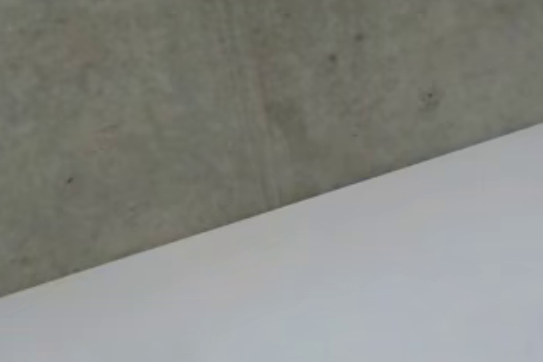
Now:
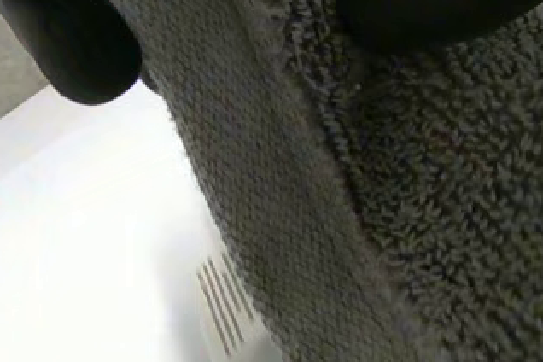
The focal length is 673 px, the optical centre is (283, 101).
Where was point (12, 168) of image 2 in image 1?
out of view
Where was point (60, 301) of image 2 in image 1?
out of view
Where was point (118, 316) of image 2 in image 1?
out of view
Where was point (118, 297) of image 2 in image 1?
out of view
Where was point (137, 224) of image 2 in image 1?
out of view
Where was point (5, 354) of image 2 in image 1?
out of view
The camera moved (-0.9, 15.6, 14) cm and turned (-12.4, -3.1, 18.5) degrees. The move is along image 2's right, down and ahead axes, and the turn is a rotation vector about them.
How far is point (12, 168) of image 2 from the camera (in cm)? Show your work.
Match in image 1: out of view, so can't triangulate
Depth by eye ≈ 45.4 cm
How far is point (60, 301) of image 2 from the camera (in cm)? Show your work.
Match in image 1: out of view, so can't triangulate
Depth by eye ≈ 27.7 cm
